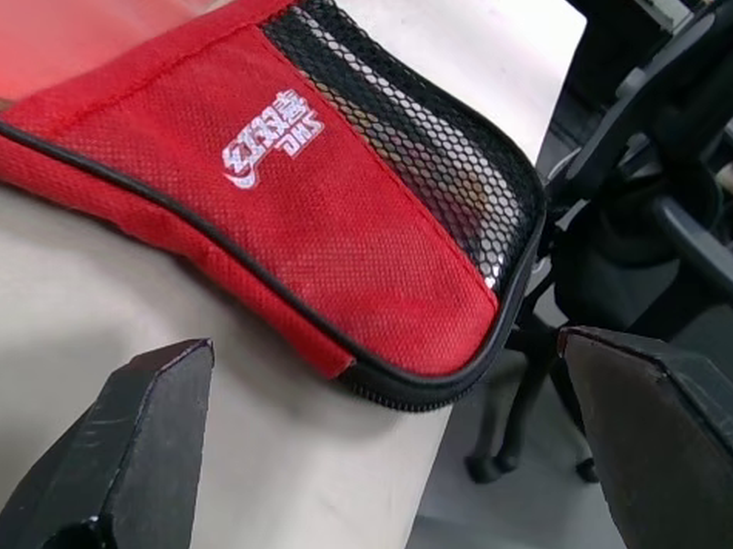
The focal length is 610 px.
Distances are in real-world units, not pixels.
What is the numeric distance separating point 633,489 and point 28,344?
0.108 m

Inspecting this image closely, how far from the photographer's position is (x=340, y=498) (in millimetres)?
142

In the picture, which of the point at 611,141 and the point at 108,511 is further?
the point at 611,141

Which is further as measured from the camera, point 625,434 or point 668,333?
point 668,333

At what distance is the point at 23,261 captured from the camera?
4.73 inches

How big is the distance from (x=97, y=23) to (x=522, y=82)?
27.8 cm

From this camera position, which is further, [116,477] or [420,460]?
[420,460]

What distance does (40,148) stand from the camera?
121 mm

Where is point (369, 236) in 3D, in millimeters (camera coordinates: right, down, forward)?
(1, -10, 168)

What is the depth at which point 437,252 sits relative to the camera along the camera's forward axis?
0.178 metres

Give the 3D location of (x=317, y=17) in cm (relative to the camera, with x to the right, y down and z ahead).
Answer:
(-1.7, -8.9, 21.0)

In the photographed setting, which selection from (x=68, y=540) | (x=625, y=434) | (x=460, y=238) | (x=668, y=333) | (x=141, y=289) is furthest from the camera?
(x=668, y=333)

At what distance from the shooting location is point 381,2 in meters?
0.308

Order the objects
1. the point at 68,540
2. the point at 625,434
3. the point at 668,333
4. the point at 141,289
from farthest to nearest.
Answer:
the point at 668,333, the point at 141,289, the point at 625,434, the point at 68,540

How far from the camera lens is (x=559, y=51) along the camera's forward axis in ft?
1.500

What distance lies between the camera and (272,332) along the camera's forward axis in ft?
0.500

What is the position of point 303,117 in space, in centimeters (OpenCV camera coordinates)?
(-1.9, -4.6, 17.8)

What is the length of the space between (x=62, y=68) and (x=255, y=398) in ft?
0.298

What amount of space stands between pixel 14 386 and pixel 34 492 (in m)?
0.058

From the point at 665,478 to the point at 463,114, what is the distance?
16.5cm

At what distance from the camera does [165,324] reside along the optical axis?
134 millimetres

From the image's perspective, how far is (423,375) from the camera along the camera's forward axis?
0.494 ft

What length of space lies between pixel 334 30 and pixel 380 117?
3.9 centimetres
